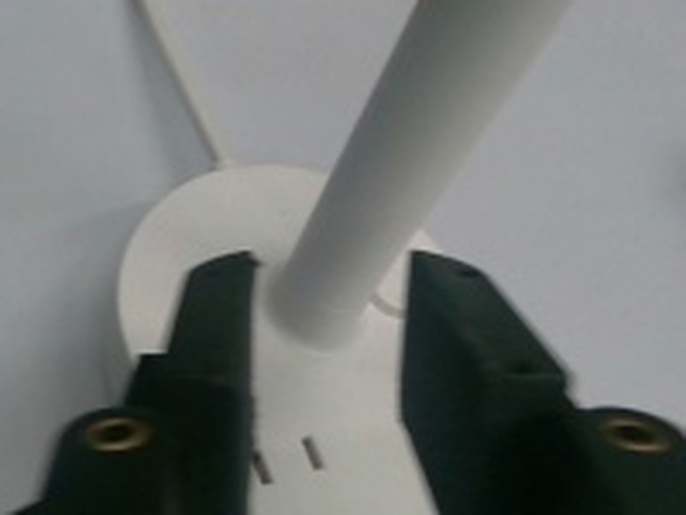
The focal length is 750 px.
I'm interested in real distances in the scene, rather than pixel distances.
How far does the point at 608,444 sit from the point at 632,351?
21.8 centimetres

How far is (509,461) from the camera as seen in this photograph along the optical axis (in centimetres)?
8.0

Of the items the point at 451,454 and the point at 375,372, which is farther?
the point at 375,372

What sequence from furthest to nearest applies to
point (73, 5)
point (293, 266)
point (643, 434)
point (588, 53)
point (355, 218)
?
point (588, 53)
point (73, 5)
point (293, 266)
point (355, 218)
point (643, 434)

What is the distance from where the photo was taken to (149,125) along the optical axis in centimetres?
25.3

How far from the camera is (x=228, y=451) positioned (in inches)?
3.02

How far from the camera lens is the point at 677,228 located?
12.87 inches

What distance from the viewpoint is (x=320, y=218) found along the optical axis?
16.2 centimetres

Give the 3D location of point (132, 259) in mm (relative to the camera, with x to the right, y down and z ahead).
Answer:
(-53, 0, 183)

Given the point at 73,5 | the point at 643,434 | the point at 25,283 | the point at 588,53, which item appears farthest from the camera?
the point at 588,53

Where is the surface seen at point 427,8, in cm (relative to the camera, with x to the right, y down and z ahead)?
(1.3, -4.1, 12.4)

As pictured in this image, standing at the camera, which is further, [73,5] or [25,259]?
[73,5]

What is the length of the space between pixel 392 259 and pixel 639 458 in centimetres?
10.0

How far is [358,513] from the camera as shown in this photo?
163 mm

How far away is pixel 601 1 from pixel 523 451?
40.3 centimetres

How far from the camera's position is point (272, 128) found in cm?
27.6

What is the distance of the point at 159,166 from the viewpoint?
244 millimetres

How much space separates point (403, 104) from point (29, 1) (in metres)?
0.20

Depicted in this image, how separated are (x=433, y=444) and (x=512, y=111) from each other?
0.869 ft

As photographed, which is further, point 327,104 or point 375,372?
point 327,104

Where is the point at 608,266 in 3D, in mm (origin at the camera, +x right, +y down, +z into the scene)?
(101, 3, 297)

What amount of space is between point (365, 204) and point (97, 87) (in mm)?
147

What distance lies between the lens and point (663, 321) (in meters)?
0.29
